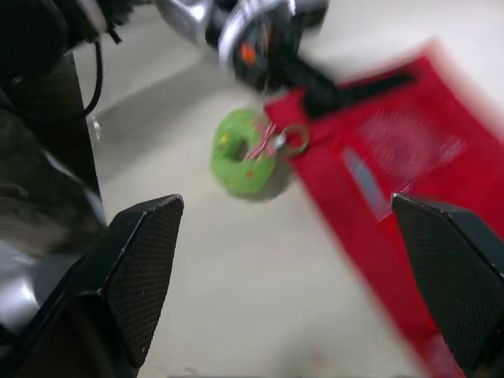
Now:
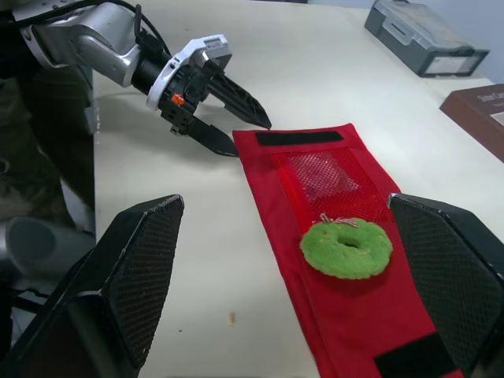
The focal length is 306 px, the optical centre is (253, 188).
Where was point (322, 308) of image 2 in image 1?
hidden
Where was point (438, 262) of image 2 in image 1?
on the gripper
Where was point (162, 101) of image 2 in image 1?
moved
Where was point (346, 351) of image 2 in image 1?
out of view
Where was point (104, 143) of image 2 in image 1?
[104, 159]
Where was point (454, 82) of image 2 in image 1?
out of view
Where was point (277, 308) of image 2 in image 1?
[378, 333]
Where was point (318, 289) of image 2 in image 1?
hidden
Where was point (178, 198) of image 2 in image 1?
on the gripper
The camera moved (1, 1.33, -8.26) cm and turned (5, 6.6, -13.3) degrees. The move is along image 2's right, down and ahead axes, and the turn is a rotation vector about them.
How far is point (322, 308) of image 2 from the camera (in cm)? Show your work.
Same point in image 1: hidden, so can't triangulate
Depth ≈ 26.4 cm
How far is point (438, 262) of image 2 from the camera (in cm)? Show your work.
Same point in image 1: it moves with the camera, so can't triangulate
Depth ≈ 7.5 cm
